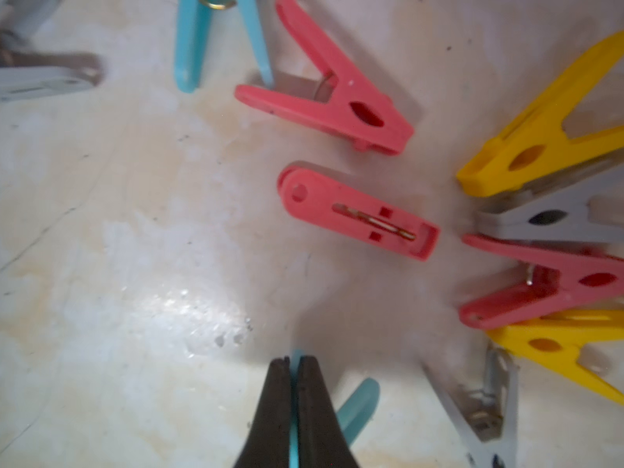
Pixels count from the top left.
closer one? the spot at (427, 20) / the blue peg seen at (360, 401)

spot at (427, 20)

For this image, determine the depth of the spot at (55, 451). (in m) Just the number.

0.114

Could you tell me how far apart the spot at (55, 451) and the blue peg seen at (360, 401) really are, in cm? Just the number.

14.4

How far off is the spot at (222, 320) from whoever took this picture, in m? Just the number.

0.105

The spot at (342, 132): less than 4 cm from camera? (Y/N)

N

